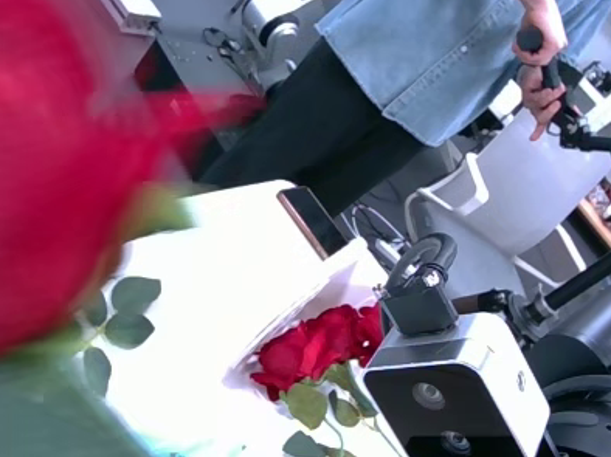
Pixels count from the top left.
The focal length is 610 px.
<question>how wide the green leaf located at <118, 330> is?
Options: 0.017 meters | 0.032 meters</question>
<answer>0.032 meters</answer>
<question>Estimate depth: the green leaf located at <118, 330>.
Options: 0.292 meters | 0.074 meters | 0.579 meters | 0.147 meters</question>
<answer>0.579 meters</answer>
